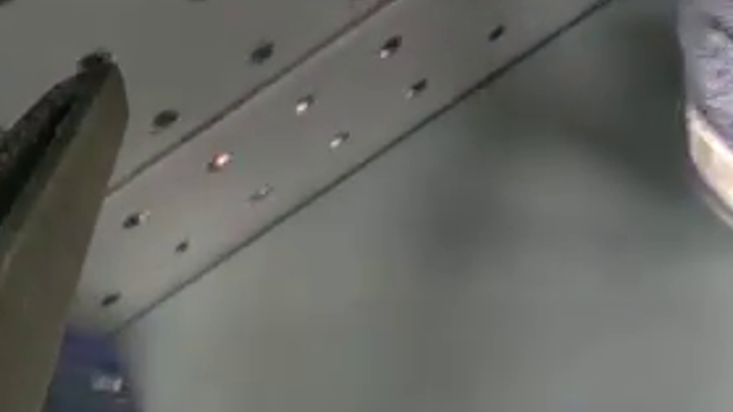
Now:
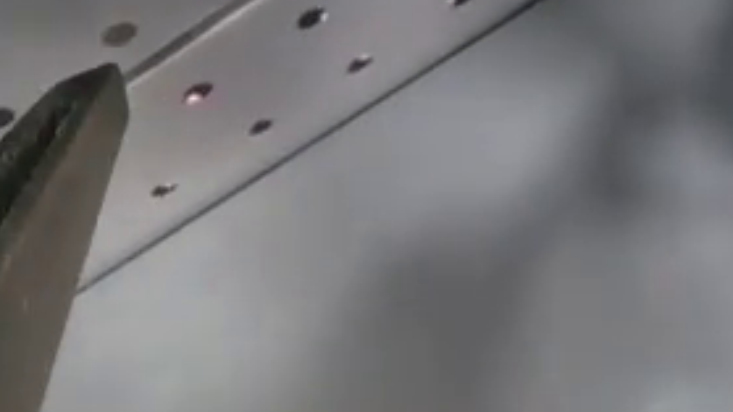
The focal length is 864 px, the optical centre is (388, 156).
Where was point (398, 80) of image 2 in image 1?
[370, 151]
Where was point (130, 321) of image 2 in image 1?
[154, 358]
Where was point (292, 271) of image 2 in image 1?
[289, 309]
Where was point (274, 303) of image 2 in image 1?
[275, 335]
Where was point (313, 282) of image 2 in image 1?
[307, 316]
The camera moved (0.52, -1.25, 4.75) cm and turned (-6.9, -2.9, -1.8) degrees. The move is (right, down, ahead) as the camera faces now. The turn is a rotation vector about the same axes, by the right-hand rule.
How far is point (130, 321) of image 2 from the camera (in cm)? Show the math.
Same point in image 1: (154, 358)
Lens distortion: small
With the camera's turn undone = (154, 358) rotated by (6.9, 2.9, 1.8) degrees = (200, 243)
Shift in y = 243 - 321 = -78 px
Pixels from centre = 243 - 156 = 87 px
Depth = (focal length * move down - pixels from centre * move ahead) / shift = (864 * (-1.25) - 87 * 4.75) / (-78) = (-1080 - 413.25) / (-78) = -1493.25 / (-78) = 19.1 cm
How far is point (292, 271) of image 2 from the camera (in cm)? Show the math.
Same point in image 1: (289, 309)
Lens distortion: small
With the camera's turn undone = (289, 309) rotated by (6.9, 2.9, 1.8) degrees = (331, 201)
Shift in y = 201 - 271 = -70 px
Pixels from centre = 201 - 156 = 45 px
Depth = (focal length * move down - pixels from centre * move ahead) / shift = (864 * (-1.25) - 45 * 4.75) / (-70) = (-1080 - 213.75) / (-70) = -1293.75 / (-70) = 18.5 cm
